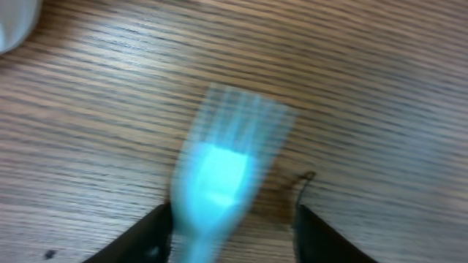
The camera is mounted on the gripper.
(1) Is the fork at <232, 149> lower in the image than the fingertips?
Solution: no
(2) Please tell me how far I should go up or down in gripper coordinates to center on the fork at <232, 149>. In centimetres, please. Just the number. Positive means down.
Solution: -2.6
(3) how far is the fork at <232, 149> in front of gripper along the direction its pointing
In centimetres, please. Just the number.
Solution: 0.8
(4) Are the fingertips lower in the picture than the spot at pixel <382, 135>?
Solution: yes
